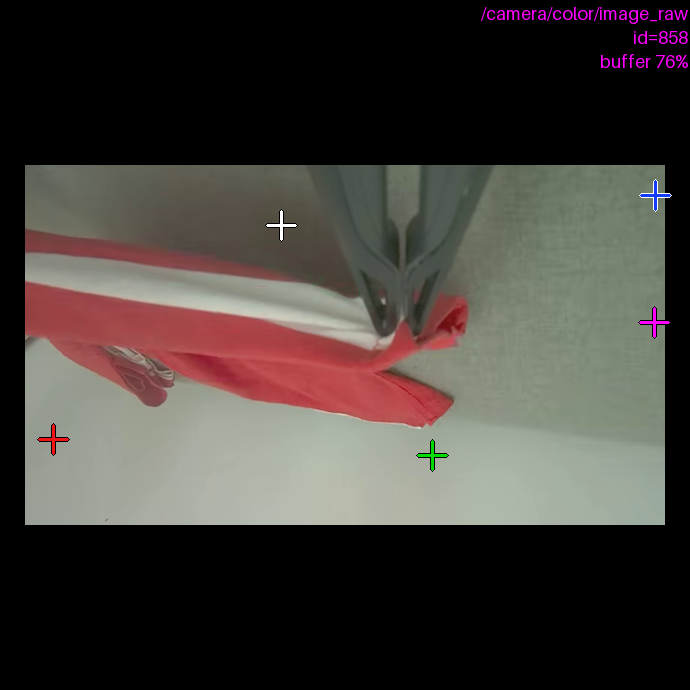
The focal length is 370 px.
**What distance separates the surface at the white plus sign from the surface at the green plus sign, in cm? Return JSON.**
{"result_cm": 37.2}

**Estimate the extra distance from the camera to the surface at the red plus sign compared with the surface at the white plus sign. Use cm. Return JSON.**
{"result_cm": 61.9}

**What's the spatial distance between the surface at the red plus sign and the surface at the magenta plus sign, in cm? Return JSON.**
{"result_cm": 109.7}

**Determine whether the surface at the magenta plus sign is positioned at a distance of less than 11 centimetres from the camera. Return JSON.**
{"result": false}

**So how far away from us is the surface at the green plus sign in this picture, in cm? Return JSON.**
{"result_cm": 49.5}

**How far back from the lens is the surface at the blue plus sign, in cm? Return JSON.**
{"result_cm": 13.4}

